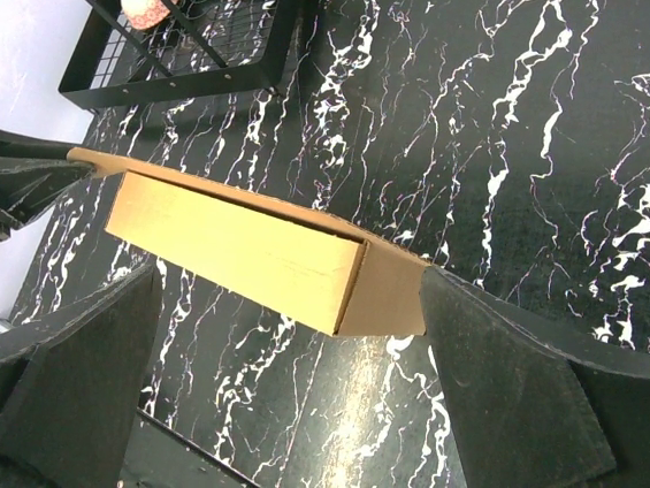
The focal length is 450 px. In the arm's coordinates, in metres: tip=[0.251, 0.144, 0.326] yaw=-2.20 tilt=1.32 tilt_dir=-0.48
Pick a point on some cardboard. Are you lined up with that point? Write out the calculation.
Cardboard: pixel (298, 260)
Spot straight below the gripper: (469, 360)
Offset right in the image ≈ -0.066 m
Offset up in the image ≈ 0.051 m
Image right, in the arm's axes = (cos(yaw), sin(yaw)) = (cos(-2.20), sin(-2.20)) = (-0.589, -0.808)
Image up, in the arm's axes = (-sin(yaw), cos(yaw)) = (0.808, -0.589)
Move = offset right × image right + offset up × image up = -0.066 × (-0.589, -0.808) + 0.051 × (0.808, -0.589) = (0.080, 0.023) m
Target = tip + move = (0.251, 0.144) + (0.080, 0.023) = (0.331, 0.167) m
Distance to move = √(0.080² + 0.023²) = 0.083 m
Lined up (within 0.02 m)? 0.083 ≥ 0.02, so no
